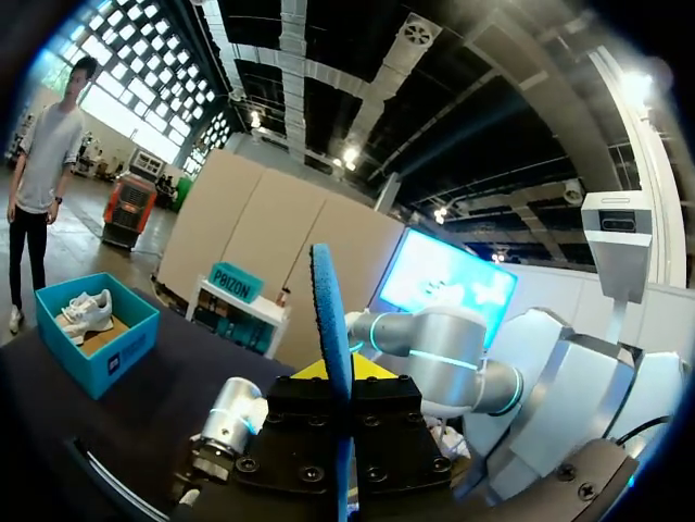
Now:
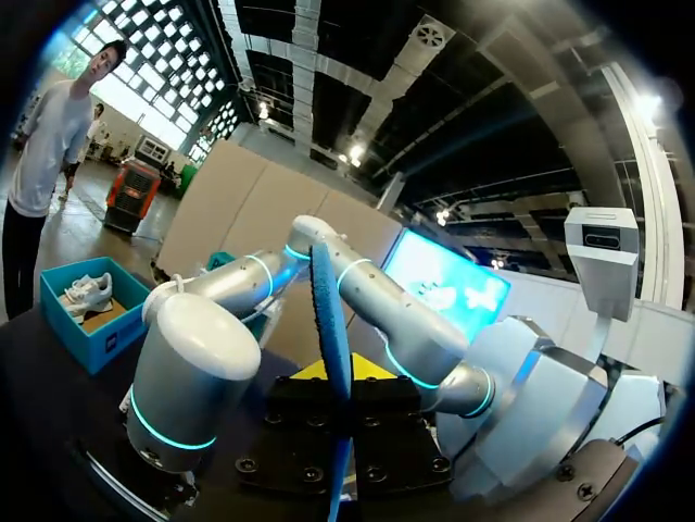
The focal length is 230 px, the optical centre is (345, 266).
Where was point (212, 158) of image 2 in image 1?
[207, 169]
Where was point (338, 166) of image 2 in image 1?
[333, 171]
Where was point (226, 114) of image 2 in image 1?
[218, 125]
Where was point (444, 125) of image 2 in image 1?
[437, 123]
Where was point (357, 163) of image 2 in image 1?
[352, 167]
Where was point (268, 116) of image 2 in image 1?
[260, 125]
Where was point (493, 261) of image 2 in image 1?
[494, 256]
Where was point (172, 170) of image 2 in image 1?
[169, 184]
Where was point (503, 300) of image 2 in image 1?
[511, 294]
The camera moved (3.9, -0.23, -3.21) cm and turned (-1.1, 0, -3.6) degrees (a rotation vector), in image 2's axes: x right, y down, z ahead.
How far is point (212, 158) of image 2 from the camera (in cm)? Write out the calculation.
Same point in image 1: (207, 169)
Lens distortion: too large to triangulate
Depth by eye ~ 212.1 cm
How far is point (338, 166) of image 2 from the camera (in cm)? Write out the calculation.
Same point in image 1: (333, 171)
Lens distortion: small
Without the rotation = (333, 171) rotated by (1.1, 0, 3.6) degrees = (339, 165)
Disparity in x = 339 - 338 = 1 px, too small to triangulate
Depth by eye ~ 743.5 cm
